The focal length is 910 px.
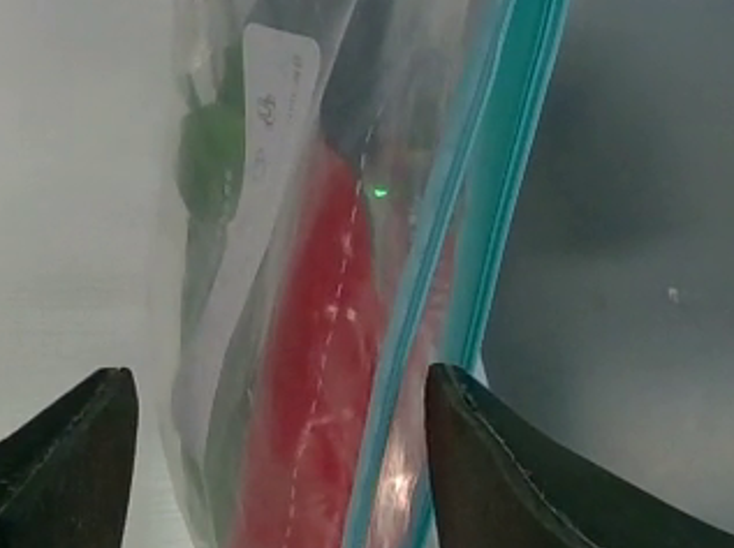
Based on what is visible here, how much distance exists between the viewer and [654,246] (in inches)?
23.59

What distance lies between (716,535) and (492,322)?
0.447 meters

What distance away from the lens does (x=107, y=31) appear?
56.1 centimetres

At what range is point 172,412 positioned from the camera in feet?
1.465

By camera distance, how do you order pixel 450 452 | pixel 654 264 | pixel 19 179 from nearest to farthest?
pixel 450 452 → pixel 19 179 → pixel 654 264

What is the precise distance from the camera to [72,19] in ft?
1.832

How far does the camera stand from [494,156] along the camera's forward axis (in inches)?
5.66

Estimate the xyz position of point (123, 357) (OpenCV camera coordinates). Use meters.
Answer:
(-0.124, 0.043, 0.453)

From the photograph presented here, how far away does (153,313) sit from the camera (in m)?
0.471

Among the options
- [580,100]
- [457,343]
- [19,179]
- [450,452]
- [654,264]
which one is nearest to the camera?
[450,452]

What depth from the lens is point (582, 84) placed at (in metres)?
0.662

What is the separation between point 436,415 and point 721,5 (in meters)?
0.720

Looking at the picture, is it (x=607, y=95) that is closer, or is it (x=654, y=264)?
(x=654, y=264)

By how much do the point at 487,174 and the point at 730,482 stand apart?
0.439 m

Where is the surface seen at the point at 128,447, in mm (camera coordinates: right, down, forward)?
(-37, 27, 137)

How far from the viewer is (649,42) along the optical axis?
27.86 inches

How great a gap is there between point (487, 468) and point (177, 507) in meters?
0.347

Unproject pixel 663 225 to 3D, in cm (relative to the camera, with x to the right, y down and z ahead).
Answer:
(19.1, -3.2, 61.2)

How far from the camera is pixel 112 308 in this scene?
0.465m

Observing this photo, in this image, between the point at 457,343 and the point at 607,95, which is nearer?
the point at 457,343

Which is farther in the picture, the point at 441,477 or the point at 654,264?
the point at 654,264

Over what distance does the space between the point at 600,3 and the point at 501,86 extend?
627 mm

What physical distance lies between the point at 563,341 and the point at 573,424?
0.052 m
